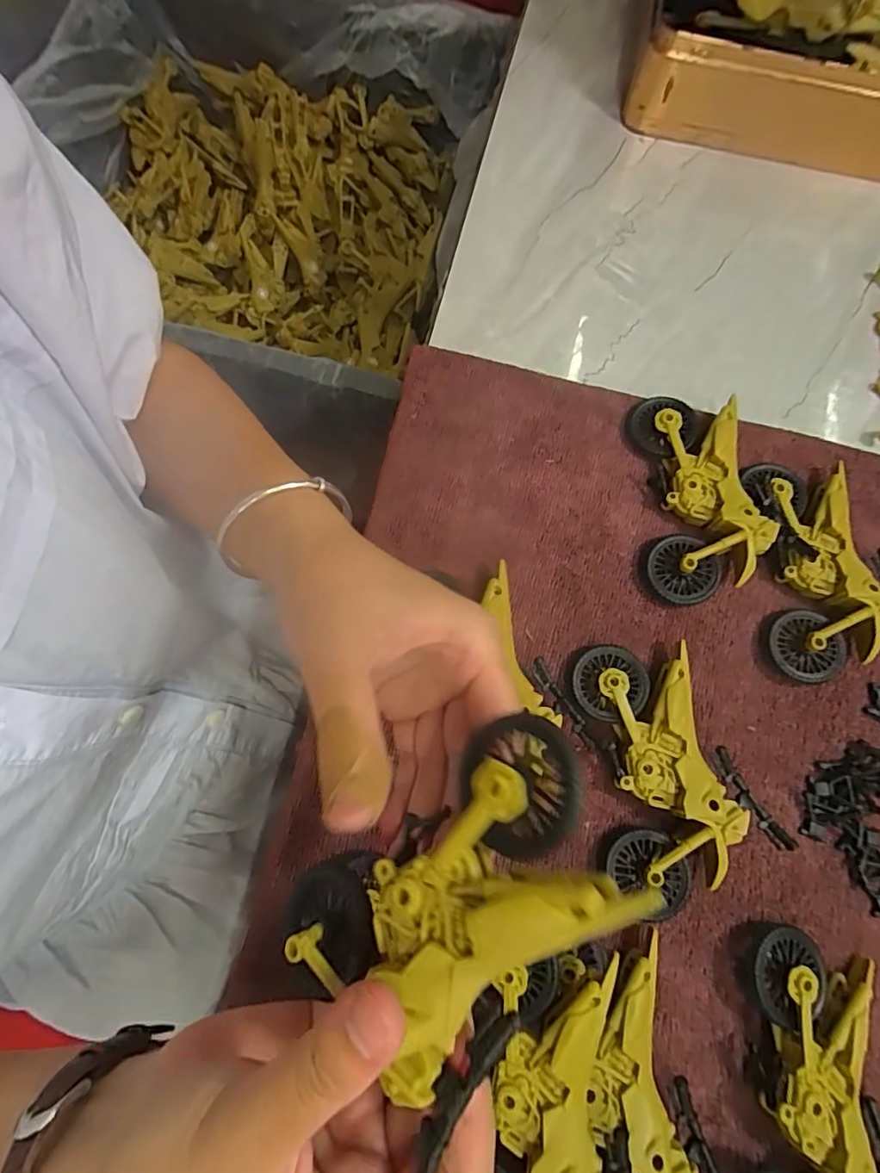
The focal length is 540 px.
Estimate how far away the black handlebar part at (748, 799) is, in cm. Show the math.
Endpoints: (714, 749), (792, 851)
Real size ≈ 5.8 cm
Size in pixels = √((792 - 714)² + (851 - 749)²) = 128 px
Distance from the camera = focal length · real size / size in pixels = 540 · 5.8 / 128 = 24.5 cm
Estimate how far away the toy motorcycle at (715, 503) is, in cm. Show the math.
Endpoints: (656, 405), (740, 587)
Real size ≈ 10.7 cm
Size in pixels = √((740 - 656)² + (587 - 405)²) = 200 px
Distance from the camera = focal length · real size / size in pixels = 540 · 10.7 / 200 = 28.9 cm
